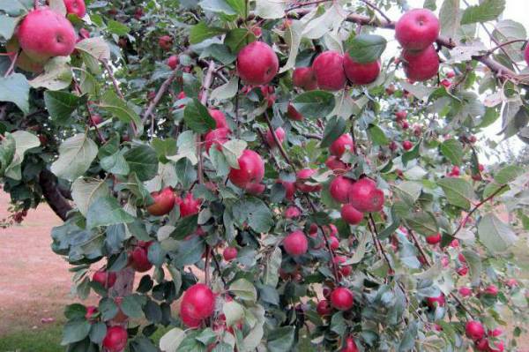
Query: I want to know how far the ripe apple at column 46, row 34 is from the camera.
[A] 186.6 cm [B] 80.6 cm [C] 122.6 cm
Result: B
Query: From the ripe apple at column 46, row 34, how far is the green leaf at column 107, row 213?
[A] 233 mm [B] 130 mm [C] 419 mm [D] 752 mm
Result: A
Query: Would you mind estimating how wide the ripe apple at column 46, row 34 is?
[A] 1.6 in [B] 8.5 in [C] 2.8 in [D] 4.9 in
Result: C
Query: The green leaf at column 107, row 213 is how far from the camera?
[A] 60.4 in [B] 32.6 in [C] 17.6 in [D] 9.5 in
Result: B
